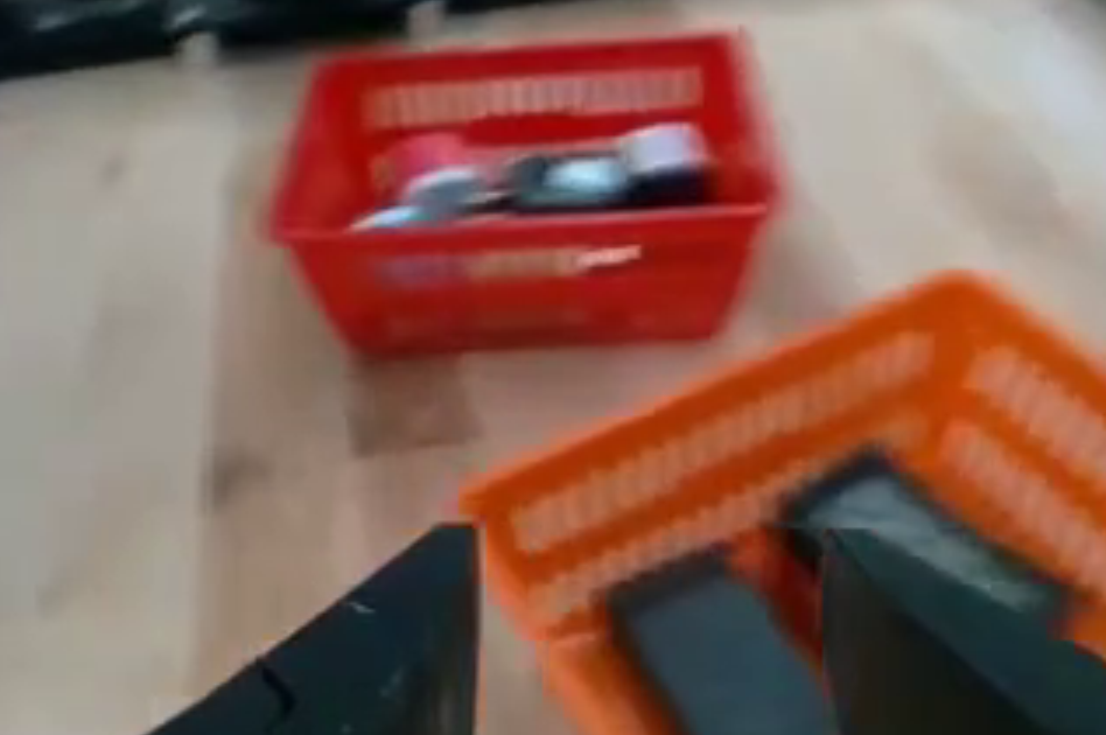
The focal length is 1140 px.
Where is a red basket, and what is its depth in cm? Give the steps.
Location: (607, 274)
Edges: (273, 210), (776, 182)
Span in the image = √((776 - 273)² + (210 - 182)²) = 504 px
Physical span ≈ 15.2 cm
Depth = focal length × physical span / span in the image = 1140 × 15.2 / 504 = 34.4 cm
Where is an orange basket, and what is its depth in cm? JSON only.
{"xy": [943, 376], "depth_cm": 30.3}
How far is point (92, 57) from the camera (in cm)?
54.2
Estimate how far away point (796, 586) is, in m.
0.277
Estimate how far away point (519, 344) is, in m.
0.370
